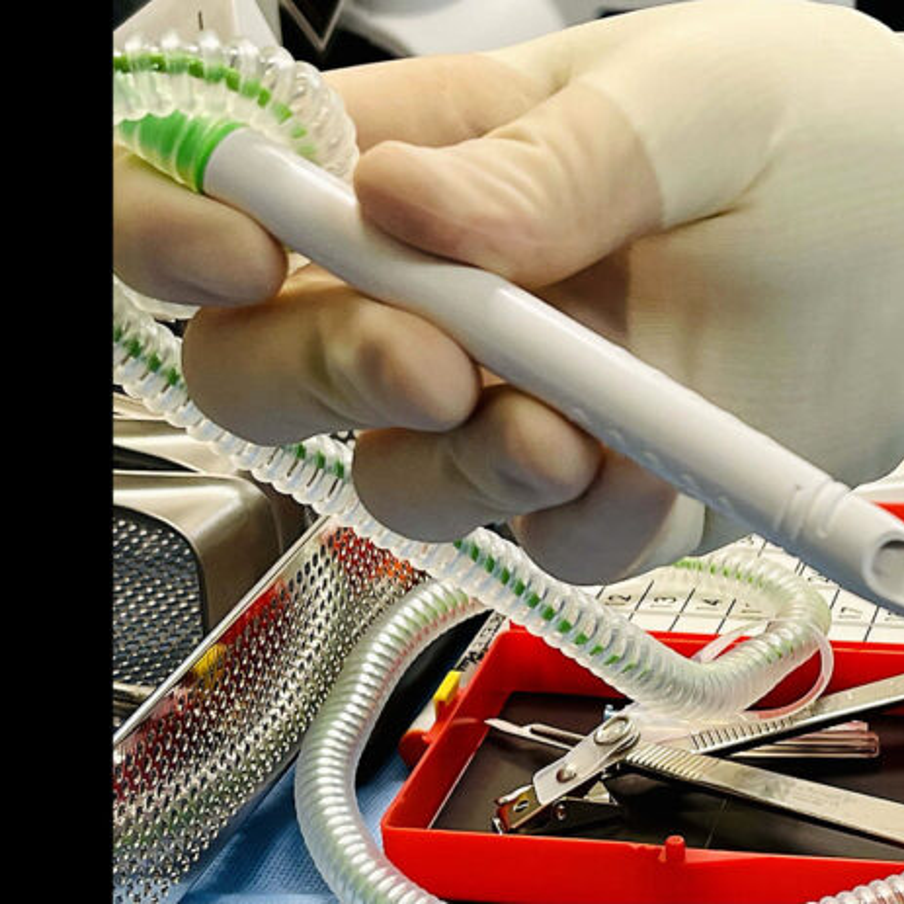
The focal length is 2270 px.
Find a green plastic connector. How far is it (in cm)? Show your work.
Pixel: (176, 143)
Opposite edges: (122, 137), (215, 149)
Apparent span = sqrt((215 - 122)**2 + (149 - 137)**2) = 94 px
Physical span ~ 1.7 cm
Distance from the camera = focal length * physical span / apparent span = 2270 * 1.7 / 94 = 41.1 cm
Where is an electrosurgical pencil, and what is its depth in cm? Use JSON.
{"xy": [596, 389], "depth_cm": 38.8}
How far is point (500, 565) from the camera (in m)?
0.540
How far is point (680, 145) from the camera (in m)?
0.436
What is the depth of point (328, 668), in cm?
64.5
